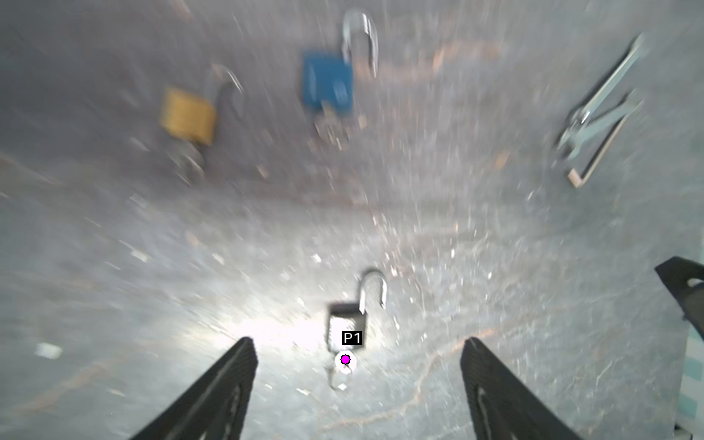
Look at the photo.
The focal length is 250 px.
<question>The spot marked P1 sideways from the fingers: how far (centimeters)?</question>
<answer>left: 0.8</answer>
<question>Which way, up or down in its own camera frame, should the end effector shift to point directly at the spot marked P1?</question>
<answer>down</answer>
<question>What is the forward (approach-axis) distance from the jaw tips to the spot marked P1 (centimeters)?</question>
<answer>7.6</answer>
